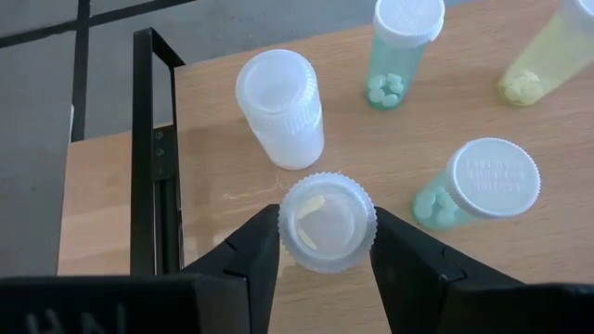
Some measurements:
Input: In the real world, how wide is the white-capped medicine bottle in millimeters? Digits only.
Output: 30
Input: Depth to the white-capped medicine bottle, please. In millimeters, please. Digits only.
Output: 95
